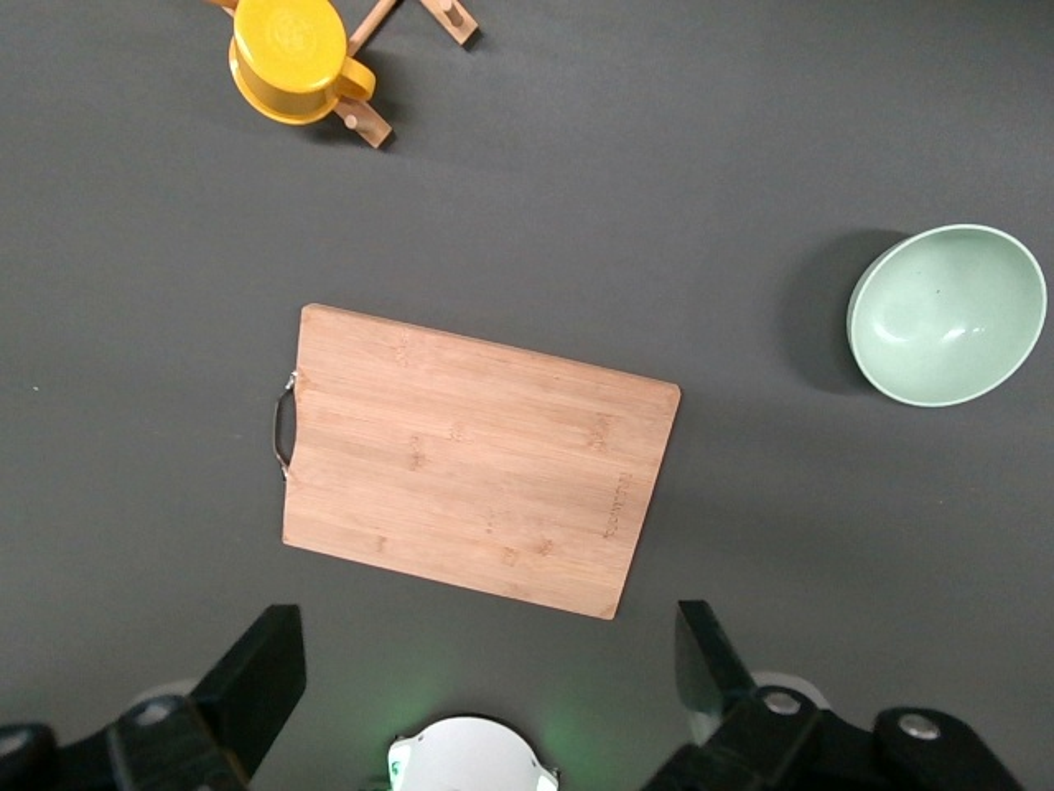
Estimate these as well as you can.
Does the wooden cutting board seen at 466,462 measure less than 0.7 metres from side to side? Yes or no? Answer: yes
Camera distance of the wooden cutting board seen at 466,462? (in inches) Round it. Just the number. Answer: 23
